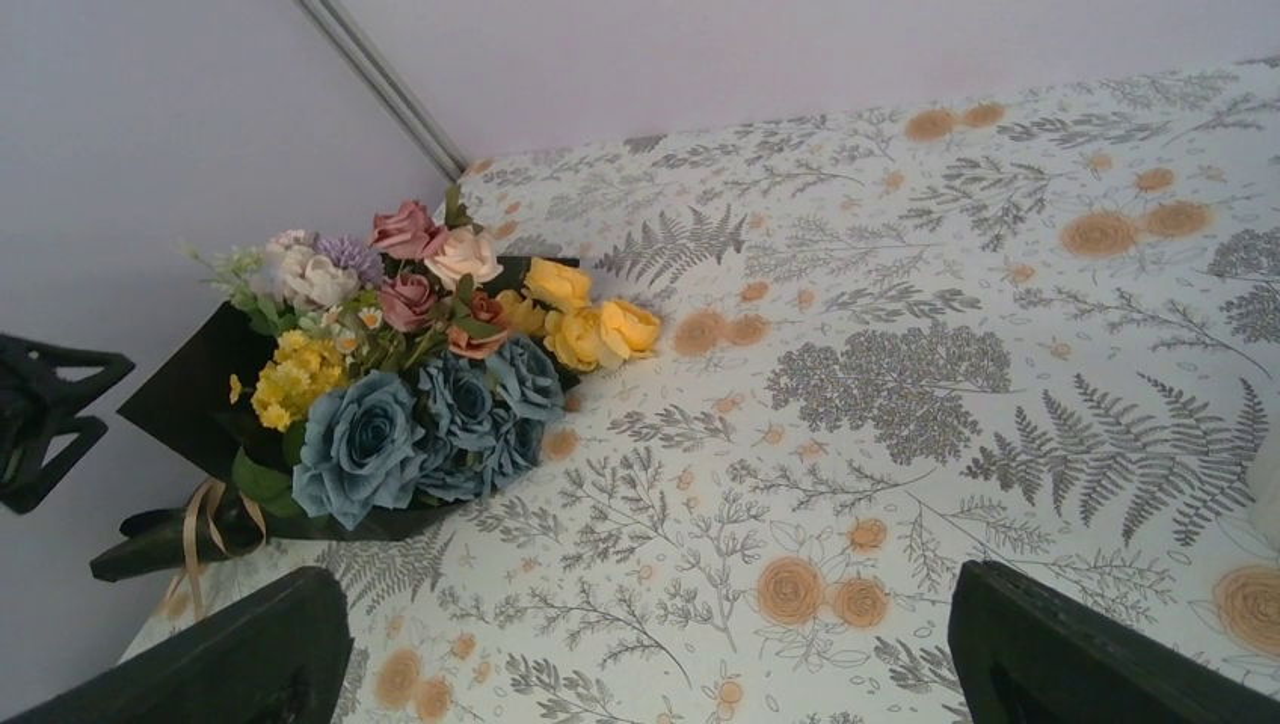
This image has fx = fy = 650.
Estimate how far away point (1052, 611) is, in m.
0.074
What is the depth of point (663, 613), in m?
0.404
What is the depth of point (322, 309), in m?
0.556
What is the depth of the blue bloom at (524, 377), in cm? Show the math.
Real size: about 6.6 cm
Endpoints: (507, 342), (546, 421)
Size in pixels = sqrt((546 - 507)^2 + (421 - 342)^2) = 88 px
Distance = focal length * real size / size in pixels = 650 * 6.6 / 88 = 48.8 cm
